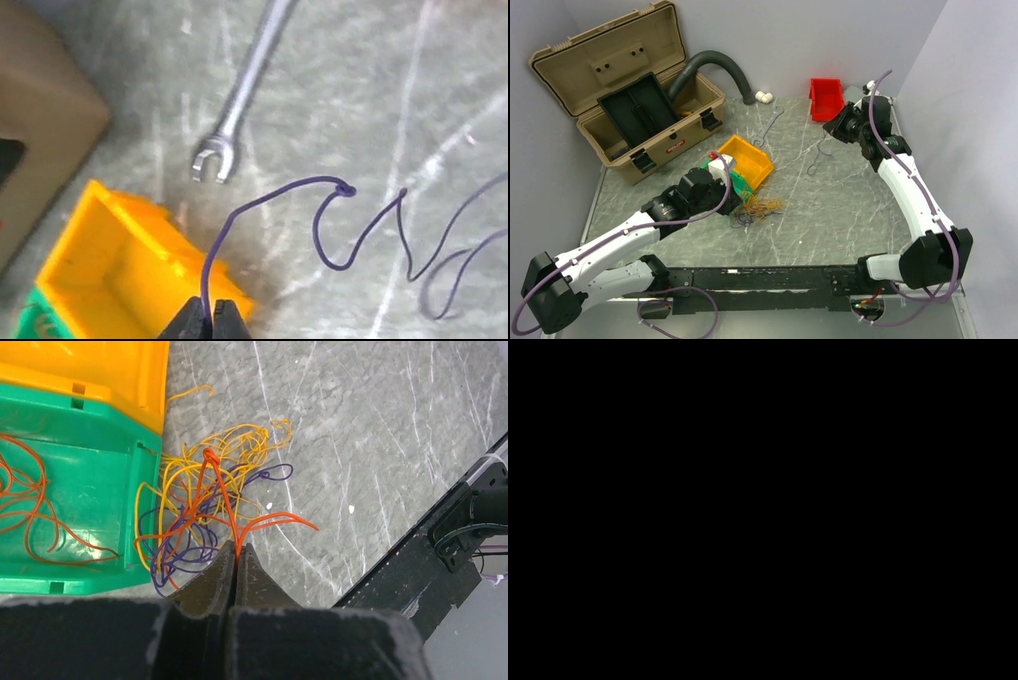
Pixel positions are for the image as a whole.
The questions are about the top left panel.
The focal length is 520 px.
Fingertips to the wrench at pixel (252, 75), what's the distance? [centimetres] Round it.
~36 cm
